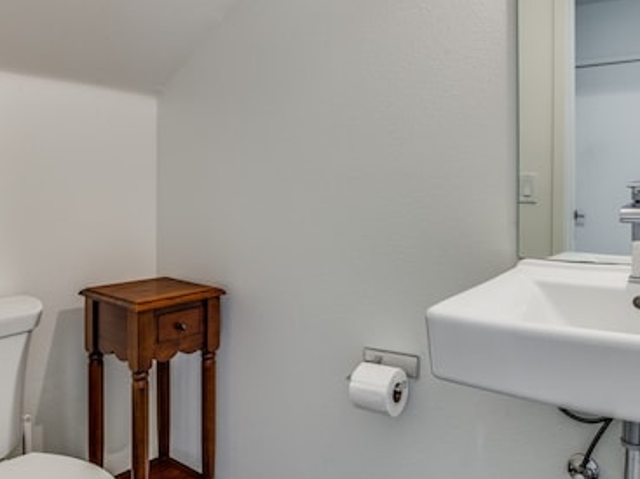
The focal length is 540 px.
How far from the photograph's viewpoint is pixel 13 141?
166 centimetres

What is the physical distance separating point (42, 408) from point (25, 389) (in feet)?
0.33

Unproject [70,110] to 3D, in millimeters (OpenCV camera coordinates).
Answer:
(-794, -419, 1780)

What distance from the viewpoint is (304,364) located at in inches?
63.2

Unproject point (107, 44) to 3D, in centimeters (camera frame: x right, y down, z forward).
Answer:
(-65, -60, 168)

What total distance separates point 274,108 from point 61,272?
871mm

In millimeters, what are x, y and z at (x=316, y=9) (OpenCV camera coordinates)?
(-8, -645, 1474)

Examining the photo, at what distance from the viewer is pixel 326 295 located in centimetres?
153

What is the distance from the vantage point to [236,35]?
1.68 metres

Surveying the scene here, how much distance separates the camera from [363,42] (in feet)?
4.57

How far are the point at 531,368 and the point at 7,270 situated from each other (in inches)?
60.1

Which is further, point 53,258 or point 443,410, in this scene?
point 53,258

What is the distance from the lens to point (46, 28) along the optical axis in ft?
5.07

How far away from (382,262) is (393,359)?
0.81ft

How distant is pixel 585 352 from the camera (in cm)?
72

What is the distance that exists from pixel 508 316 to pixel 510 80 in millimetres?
557

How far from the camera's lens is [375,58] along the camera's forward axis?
1379 mm

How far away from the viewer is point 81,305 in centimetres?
187

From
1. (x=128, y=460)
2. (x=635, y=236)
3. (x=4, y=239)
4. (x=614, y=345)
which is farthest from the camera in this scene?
(x=128, y=460)

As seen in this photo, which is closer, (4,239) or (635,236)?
(635,236)

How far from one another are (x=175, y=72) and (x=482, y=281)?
1270 mm

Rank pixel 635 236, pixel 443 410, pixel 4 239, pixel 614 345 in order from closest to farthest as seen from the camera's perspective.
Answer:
pixel 614 345 → pixel 635 236 → pixel 443 410 → pixel 4 239

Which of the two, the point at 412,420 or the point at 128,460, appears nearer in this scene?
the point at 412,420
